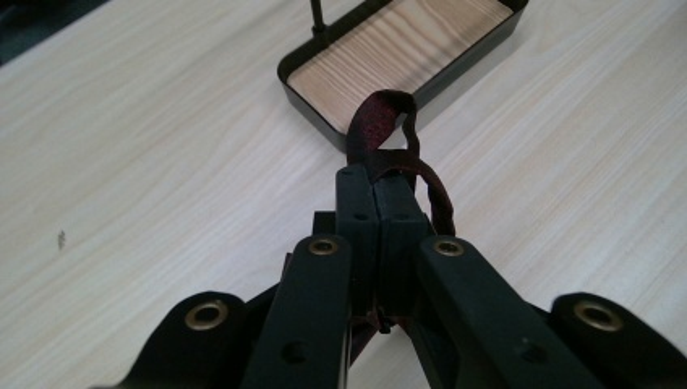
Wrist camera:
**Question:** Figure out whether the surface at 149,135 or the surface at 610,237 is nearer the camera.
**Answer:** the surface at 610,237

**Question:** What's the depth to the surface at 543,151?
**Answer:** 26.0 cm

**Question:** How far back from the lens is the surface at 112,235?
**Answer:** 26.5 cm

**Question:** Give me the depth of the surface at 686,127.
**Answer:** 25.8 cm

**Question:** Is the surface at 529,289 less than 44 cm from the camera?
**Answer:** yep

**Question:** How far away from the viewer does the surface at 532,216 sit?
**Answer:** 24.2 cm

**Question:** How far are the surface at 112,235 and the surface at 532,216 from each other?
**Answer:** 30.8 cm

